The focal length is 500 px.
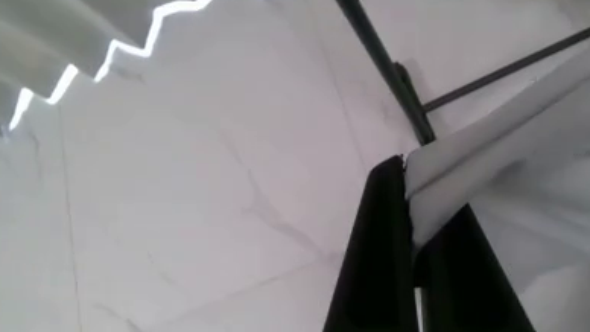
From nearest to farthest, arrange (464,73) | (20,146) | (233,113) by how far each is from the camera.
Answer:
(464,73), (233,113), (20,146)

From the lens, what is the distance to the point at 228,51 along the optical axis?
53.19 inches

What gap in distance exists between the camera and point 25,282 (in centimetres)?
135.2

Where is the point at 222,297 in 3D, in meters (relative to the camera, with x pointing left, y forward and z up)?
(0.156, 1.120, -0.295)

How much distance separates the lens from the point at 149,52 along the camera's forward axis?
1461mm

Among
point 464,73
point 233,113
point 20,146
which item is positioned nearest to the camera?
point 464,73

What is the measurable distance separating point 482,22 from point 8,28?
116.8cm

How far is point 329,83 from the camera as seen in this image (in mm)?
1196

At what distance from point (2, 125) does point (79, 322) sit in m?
0.69

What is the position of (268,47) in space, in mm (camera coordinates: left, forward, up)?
(62, 1304, 302)

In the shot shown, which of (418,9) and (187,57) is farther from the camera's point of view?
(187,57)

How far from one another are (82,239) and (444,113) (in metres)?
0.95

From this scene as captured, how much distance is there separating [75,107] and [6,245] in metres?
0.42

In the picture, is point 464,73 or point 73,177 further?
point 73,177

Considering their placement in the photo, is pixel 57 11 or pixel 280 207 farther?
pixel 57 11

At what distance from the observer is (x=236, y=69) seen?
52.03 inches

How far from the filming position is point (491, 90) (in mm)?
1010

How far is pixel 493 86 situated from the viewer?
3.319 feet

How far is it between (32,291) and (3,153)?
45.3cm

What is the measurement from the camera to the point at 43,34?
1378mm

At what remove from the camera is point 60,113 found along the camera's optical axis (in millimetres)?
1517

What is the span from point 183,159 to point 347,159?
0.44 m

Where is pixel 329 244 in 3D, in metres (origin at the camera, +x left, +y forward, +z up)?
(-0.078, 1.062, -0.171)
